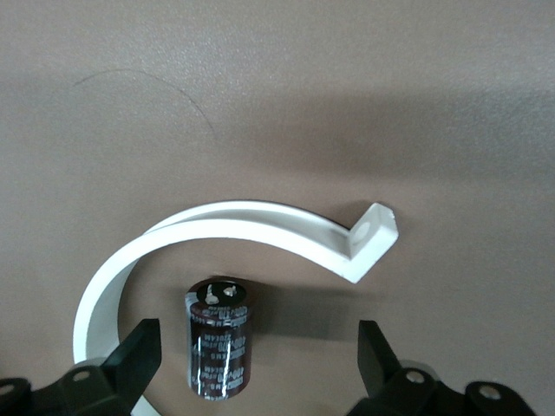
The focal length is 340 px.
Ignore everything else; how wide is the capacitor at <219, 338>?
2.6 cm
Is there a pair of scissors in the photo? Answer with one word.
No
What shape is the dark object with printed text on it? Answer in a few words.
A short cylinder
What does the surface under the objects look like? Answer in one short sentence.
It is a plain, smooth, brownish-grey surface.
